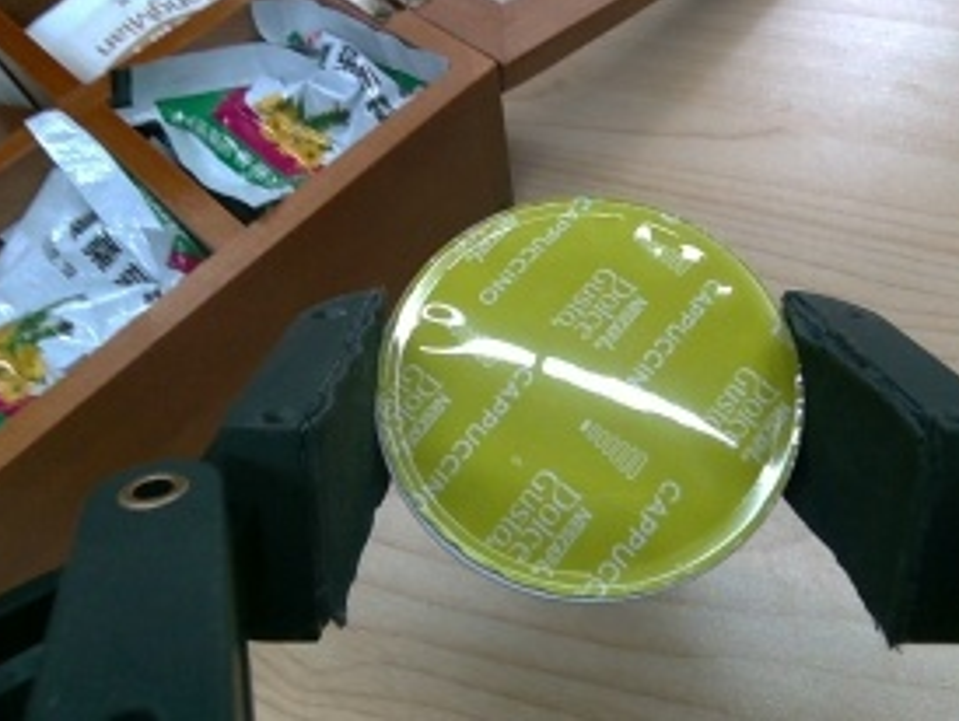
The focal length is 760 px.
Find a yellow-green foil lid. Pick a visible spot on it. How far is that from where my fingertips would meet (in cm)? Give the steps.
Where the fingertips would meet: at (579, 344), depth ≈ 11.2 cm
Yellow-green foil lid: at (589, 369), depth ≈ 8.2 cm
Forward = object depth − fingertip depth = 8.2 − 11.2 = -3.0 cm
Right of the fingertips ≈ -0.1 cm
Down from the fingertips ≈ 0.1 cm
Distance = √(forward² + right² + down²) = √((-3.0)² + (-0.1)² + 0.1²) = 3.0 cm
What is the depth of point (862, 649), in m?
0.15
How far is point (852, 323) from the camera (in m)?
0.09
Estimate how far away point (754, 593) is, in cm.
15.5
